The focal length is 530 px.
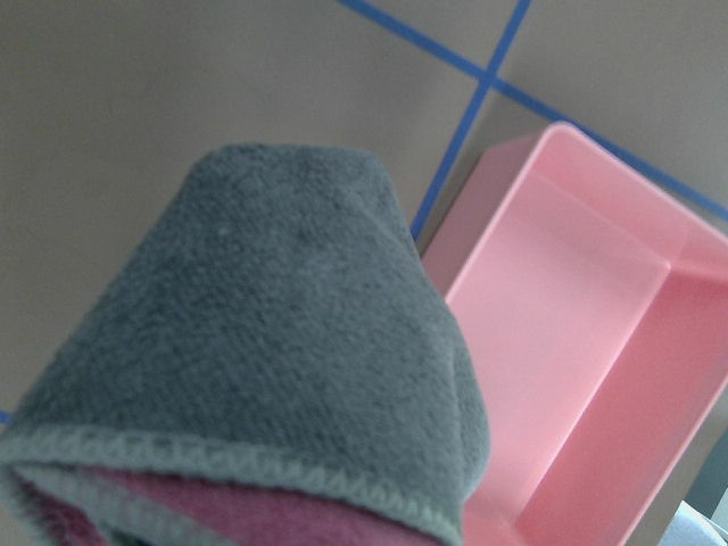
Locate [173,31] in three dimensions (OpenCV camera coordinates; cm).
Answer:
(-13.7, -17.2, 37.6)

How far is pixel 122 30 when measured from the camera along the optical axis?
369 millimetres

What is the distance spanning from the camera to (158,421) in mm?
71

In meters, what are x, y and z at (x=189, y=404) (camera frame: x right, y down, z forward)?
(-0.025, 0.019, 0.074)

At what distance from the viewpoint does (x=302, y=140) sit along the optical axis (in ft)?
1.34

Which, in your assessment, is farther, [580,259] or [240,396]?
[580,259]

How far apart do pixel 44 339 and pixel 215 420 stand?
0.40m

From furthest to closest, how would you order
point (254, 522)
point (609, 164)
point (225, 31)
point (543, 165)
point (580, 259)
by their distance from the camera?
1. point (580, 259)
2. point (543, 165)
3. point (225, 31)
4. point (609, 164)
5. point (254, 522)

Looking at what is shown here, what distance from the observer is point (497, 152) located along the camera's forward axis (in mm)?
407

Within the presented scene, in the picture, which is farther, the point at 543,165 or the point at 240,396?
the point at 543,165

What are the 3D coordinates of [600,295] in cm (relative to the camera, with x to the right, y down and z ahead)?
(21.8, 2.2, 48.9)

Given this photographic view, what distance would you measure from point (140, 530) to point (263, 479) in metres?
0.02

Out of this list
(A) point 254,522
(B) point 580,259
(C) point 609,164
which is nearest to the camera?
(A) point 254,522

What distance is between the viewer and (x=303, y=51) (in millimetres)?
396

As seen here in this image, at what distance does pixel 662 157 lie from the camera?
0.47m

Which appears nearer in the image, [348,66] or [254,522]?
[254,522]

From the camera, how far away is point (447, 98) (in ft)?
1.39

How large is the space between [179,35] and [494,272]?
0.31 meters

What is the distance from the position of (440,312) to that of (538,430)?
446mm

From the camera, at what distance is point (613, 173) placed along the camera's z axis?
0.37m

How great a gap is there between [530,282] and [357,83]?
0.23m

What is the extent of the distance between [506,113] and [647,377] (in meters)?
0.27

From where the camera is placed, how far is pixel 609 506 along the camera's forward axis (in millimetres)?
453
